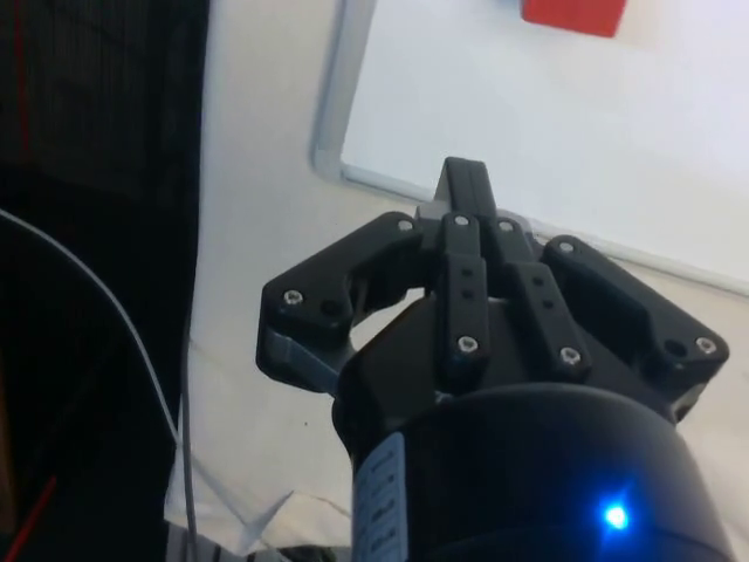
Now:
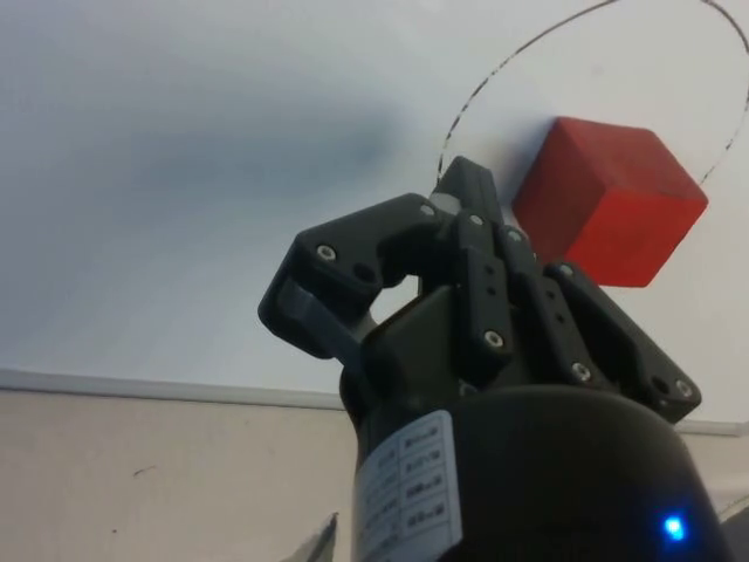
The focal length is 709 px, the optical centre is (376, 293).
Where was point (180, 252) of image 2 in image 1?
[555, 65]
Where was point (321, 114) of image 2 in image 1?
out of view
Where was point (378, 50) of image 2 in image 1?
out of view
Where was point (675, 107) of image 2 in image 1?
out of view
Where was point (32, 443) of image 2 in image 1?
hidden
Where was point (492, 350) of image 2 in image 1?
moved
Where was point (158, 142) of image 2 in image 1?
out of view
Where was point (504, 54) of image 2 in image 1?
out of view
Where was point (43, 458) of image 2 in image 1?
hidden
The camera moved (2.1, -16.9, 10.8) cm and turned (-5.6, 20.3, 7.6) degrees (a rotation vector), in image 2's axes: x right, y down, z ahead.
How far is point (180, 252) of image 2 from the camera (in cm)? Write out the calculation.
Same point in image 1: (555, 65)
Lens distortion: small
Without the rotation = (555, 65) rotated by (5.6, -20.3, -7.6) degrees = (265, -15)
Disparity in y = -15 − 252 = -267 px
Pixels from centre = -15 − 293 = -308 px
Depth = (focal length × move down − pixels from centre × move ahead) ÷ disparity = (709 × (-16.9) − (-308) × 10.8) ÷ (-267) = (-11982.1 − (-3326.4)) ÷ (-267) = -8655.7 ÷ (-267) = 32.4 cm
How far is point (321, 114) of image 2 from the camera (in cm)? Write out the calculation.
Same point in image 1: out of view, so can't triangulate
Depth by eye ≈ 29.0 cm
